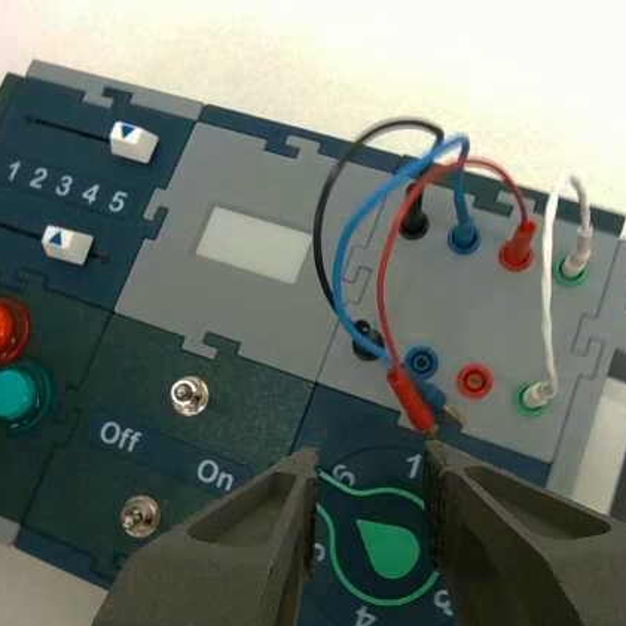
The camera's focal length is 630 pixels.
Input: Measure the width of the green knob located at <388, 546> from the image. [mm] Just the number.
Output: 20
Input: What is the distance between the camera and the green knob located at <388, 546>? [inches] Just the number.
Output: 8.9
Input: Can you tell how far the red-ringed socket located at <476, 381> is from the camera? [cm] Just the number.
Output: 25.4
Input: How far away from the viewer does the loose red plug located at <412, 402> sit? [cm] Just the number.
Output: 23.6
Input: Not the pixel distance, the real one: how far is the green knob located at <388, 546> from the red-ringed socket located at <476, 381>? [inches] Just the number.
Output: 2.9
